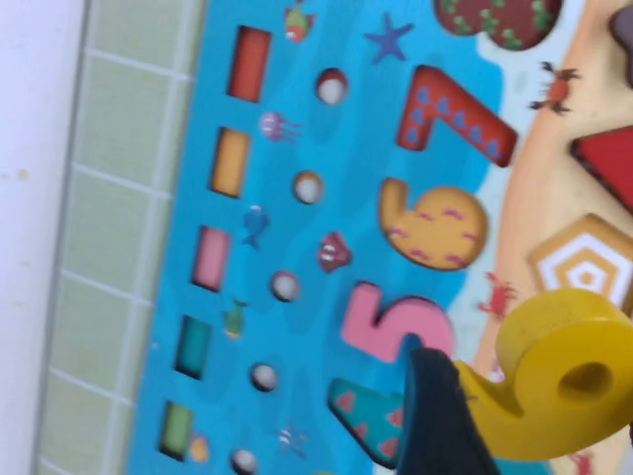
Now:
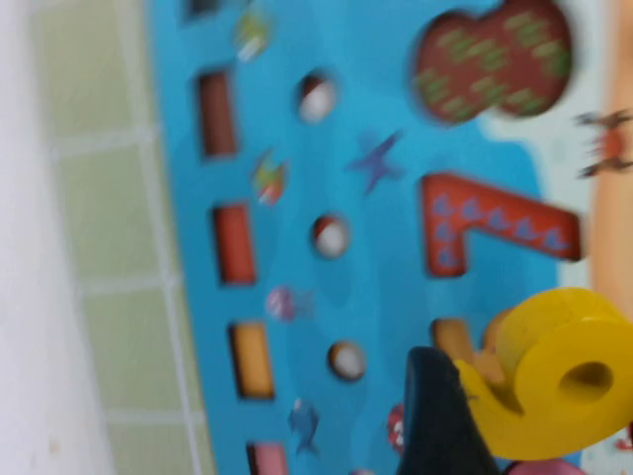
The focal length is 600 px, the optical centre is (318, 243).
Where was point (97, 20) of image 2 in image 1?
out of view
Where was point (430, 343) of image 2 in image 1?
[375, 197]
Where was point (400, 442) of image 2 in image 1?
[321, 263]
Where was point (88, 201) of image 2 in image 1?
out of view
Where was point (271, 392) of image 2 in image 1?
[235, 196]
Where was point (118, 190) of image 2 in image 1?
out of view
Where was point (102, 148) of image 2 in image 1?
out of view
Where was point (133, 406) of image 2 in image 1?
[107, 171]
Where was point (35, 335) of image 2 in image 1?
[37, 81]
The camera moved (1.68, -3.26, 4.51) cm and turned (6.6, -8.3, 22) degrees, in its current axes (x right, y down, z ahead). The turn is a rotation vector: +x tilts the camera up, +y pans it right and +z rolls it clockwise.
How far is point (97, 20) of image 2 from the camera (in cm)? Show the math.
Match in image 1: out of view, so can't triangulate
Depth ≈ 20.9 cm
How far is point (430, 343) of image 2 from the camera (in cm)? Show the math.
Match in image 1: (375, 197)
Lens distortion: small
Without the rotation = (375, 197) rotated by (-6.6, 8.3, -22) degrees = (453, 229)
Disparity in y = 229 - 343 = -114 px
Pixels from centre = 229 - 243 = -14 px
Depth = (focal length · move down - pixels from centre · move ahead) / disparity = (600 · (-3.26) - (-14) · 4.51) / (-114) = (-1956 - (-63.14)) / (-114) = -1892.86 / (-114) = 16.6 cm
